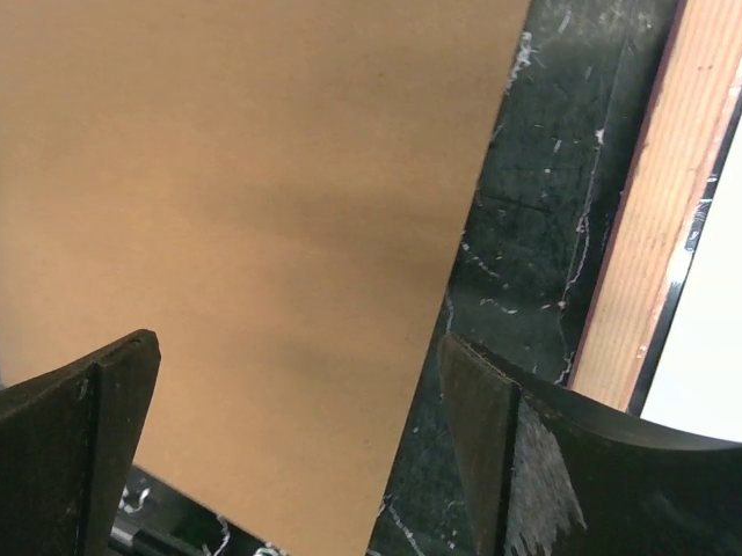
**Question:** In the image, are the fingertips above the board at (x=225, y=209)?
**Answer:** No

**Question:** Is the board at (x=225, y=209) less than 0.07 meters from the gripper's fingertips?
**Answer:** No

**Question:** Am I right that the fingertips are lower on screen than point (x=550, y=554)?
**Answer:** No

